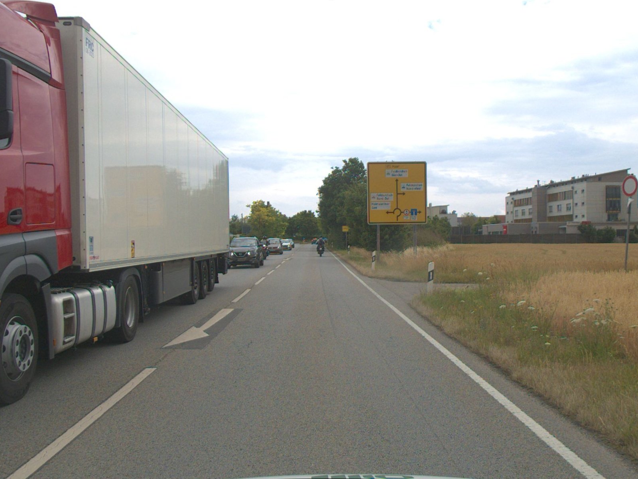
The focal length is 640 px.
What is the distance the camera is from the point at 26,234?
6.30 m

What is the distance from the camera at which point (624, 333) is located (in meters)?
8.23

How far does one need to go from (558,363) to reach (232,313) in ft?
24.5

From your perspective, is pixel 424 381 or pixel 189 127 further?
pixel 189 127

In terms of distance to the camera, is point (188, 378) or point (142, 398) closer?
point (142, 398)

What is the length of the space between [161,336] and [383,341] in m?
3.51

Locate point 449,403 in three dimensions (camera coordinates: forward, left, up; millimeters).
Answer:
(5995, -1215, -1455)

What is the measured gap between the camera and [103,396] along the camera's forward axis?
6.25 m

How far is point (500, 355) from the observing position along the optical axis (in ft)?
26.6

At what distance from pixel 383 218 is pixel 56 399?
32368 millimetres

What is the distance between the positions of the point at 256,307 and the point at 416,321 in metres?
3.79

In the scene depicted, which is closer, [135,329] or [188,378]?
[188,378]

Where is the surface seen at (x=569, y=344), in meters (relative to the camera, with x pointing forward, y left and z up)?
(8.43, -3.29, -1.32)

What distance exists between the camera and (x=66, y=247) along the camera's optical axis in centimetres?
726

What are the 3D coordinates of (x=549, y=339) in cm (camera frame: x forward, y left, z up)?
(893, -322, -132)

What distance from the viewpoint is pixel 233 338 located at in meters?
9.79

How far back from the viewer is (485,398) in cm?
624

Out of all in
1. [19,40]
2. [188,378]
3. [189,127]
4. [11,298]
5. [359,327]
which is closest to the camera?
[11,298]

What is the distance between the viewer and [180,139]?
1334 cm

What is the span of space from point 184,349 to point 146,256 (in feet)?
7.11

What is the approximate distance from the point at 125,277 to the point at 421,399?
550 centimetres

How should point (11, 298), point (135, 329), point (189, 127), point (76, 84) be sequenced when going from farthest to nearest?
point (189, 127), point (135, 329), point (76, 84), point (11, 298)

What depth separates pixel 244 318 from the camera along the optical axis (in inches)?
486
